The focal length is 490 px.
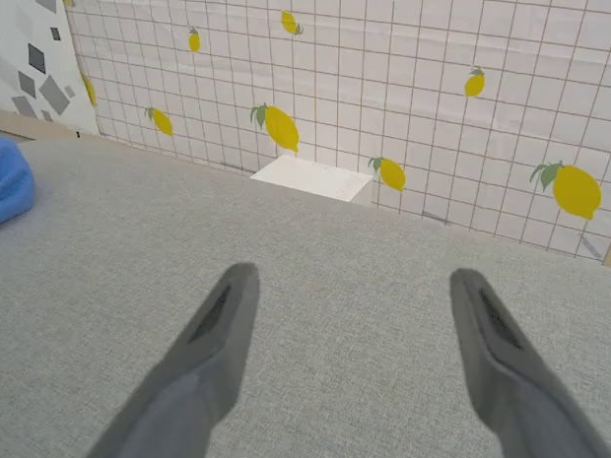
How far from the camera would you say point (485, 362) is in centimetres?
8.5

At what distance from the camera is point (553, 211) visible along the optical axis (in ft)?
2.730

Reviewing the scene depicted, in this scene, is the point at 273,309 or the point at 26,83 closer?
the point at 273,309

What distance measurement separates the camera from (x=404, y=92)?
2.848 ft

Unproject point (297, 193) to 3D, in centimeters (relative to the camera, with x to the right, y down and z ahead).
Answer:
(-0.7, -3.5, 48.5)

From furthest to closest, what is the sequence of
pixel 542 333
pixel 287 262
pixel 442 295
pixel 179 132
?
1. pixel 179 132
2. pixel 287 262
3. pixel 442 295
4. pixel 542 333

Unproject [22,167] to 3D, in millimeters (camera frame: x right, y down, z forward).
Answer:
(-247, -53, 440)

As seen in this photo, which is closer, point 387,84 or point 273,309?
point 273,309

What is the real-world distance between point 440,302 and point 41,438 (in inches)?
9.55

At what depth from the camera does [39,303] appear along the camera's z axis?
33.2cm

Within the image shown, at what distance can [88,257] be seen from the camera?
0.374 meters

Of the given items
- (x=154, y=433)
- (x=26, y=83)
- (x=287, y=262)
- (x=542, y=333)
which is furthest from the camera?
(x=26, y=83)

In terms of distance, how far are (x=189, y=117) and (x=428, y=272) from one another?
3.022 ft

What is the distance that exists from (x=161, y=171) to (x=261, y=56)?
541 millimetres

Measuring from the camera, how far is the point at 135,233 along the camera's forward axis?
402 millimetres

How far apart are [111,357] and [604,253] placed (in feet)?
2.735

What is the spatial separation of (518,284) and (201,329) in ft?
1.019

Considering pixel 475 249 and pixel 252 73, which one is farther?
pixel 252 73

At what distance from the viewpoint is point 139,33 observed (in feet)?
3.614

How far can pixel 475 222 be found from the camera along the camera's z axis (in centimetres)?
90.9

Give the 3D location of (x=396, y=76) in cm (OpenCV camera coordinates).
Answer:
(16.4, -27.2, 86.1)

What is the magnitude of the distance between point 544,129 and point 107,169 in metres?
0.659

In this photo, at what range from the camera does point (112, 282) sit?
1.140 feet
